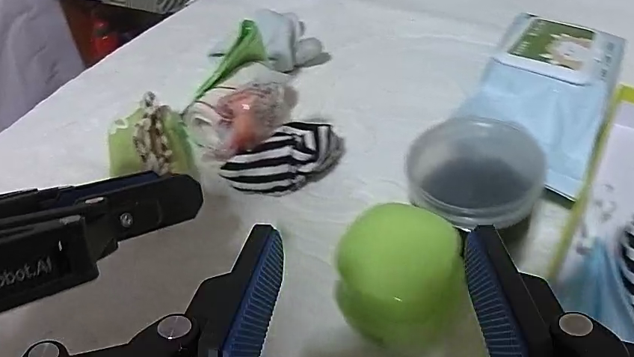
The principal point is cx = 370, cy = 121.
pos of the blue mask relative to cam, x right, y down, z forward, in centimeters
[10.4, 7.7, 17.7]
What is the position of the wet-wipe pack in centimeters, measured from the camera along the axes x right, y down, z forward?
[11.1, -2.6, 25.3]
